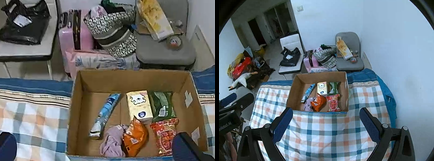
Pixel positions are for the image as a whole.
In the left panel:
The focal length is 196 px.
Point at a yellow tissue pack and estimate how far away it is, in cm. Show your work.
Location: (139, 106)
Endpoints: (128, 109), (150, 105)
Size in pixels = √((150 - 128)² + (109 - 105)²) = 22 px
Actual size ≈ 6.4 cm
Distance from the camera = focal length · actual size / size in pixels = 196 · 6.4 / 22 = 57.0 cm
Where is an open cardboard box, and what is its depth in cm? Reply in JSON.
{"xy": [195, 106], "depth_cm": 47.5}
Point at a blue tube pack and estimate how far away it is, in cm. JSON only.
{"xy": [105, 115], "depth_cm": 54.5}
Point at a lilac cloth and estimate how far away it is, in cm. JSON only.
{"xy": [113, 144], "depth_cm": 46.0}
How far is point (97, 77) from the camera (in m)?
0.56
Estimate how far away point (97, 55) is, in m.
1.19
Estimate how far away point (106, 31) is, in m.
1.11
